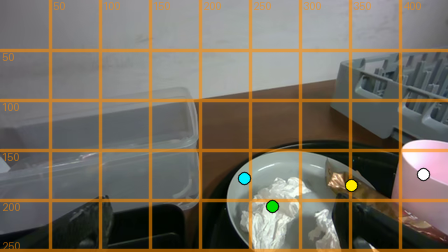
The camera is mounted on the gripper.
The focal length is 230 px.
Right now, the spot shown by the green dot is 0.184 m from the gripper tips.
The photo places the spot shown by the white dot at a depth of 0.213 m.
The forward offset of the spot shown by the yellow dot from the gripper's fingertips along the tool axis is 0.146 m.
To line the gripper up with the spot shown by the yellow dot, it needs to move 0.156 m to the right.
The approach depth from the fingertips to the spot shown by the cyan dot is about 0.191 m.
